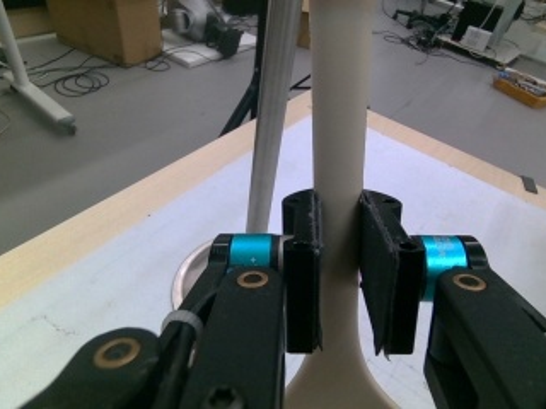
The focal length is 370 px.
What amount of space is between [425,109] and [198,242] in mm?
2185

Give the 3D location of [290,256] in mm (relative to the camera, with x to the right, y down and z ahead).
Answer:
(4, 11, 77)

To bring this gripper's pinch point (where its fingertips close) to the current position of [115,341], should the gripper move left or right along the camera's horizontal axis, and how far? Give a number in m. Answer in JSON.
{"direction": "left", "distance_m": 0.043}

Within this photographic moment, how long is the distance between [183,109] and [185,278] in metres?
1.591

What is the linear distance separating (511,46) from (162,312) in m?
4.125

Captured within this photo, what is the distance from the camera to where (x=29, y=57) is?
2017 millimetres

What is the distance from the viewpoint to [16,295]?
35.2 cm

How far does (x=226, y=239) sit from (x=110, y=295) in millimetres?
318

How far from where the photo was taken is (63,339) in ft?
1.066

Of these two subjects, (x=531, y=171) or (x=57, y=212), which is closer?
(x=57, y=212)

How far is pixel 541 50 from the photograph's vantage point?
11.125ft

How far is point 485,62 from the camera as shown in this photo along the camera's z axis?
10.136 ft

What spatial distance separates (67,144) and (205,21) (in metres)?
1.230

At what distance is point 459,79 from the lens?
106.72 inches

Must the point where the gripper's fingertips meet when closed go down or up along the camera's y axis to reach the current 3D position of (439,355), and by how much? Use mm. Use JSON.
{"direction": "down", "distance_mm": 23}

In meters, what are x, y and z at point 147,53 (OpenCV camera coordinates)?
(-0.703, -0.853, 2.145)

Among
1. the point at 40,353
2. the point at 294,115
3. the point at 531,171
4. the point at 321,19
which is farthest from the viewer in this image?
the point at 531,171

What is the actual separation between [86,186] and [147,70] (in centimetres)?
97.5

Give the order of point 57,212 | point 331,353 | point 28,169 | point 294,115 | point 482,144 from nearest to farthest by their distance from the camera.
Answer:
point 331,353
point 294,115
point 57,212
point 28,169
point 482,144

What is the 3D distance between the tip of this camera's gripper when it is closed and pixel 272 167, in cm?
15.8

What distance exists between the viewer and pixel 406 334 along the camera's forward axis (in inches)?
3.08

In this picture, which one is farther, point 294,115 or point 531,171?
point 531,171

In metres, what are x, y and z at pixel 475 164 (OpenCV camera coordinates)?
(0.362, -0.072, 0.635)

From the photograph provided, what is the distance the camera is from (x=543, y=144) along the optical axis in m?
2.110

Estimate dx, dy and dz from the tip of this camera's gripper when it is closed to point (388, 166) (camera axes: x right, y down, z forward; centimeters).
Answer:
(16.4, -6.8, 46.3)

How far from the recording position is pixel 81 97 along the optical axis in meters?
1.791

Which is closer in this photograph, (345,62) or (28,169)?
(345,62)
